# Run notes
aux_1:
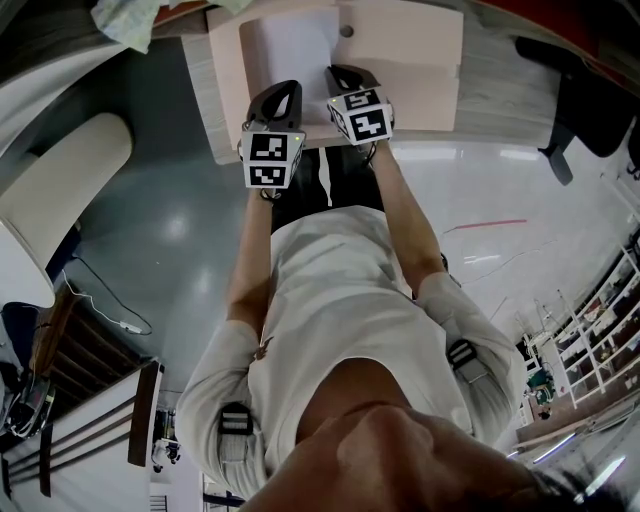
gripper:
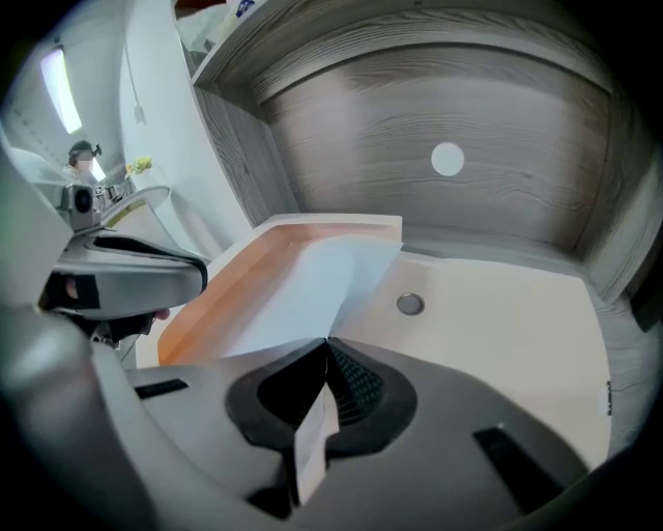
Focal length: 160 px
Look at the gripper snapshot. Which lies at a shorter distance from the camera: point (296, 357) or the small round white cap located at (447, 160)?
Point (296, 357)
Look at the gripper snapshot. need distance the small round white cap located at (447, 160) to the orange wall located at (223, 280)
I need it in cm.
About 36.3 cm
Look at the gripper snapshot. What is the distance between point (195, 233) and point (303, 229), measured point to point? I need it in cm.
About 123.0 cm
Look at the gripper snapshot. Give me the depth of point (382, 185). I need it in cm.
About 24.7 cm
